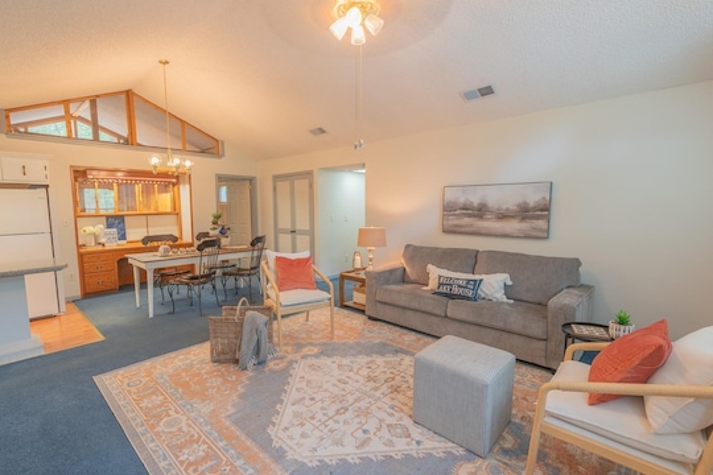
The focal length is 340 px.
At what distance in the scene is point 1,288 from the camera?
9.51ft

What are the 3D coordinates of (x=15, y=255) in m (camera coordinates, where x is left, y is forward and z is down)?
(4.00, 3.81, 0.21)

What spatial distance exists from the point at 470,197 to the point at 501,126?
32.6 inches

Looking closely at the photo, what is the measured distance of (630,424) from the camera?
4.94 ft

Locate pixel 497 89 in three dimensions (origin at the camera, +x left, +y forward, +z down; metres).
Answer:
(-1.35, 3.32, -1.43)

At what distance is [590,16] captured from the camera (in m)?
2.38

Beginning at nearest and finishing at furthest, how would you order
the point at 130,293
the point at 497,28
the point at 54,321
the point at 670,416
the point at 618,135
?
the point at 670,416, the point at 497,28, the point at 618,135, the point at 54,321, the point at 130,293

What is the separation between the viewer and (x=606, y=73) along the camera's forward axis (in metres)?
2.87

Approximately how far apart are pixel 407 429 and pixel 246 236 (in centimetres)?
587

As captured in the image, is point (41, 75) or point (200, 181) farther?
point (200, 181)

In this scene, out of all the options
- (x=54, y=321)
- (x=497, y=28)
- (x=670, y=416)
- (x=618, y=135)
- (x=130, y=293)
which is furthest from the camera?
(x=130, y=293)

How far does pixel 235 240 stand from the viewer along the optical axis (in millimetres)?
7304

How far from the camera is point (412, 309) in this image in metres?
3.59

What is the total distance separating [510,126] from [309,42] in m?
2.25

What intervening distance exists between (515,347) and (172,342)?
322 centimetres

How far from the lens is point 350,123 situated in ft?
14.8

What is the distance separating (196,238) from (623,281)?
19.9 ft

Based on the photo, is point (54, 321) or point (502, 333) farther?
point (54, 321)

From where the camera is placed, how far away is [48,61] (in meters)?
2.95

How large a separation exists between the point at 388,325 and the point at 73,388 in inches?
112

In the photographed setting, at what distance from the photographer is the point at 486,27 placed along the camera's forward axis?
2633 mm

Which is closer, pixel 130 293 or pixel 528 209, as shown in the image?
pixel 528 209

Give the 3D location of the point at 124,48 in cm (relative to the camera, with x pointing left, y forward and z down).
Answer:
(226, 320, -184)
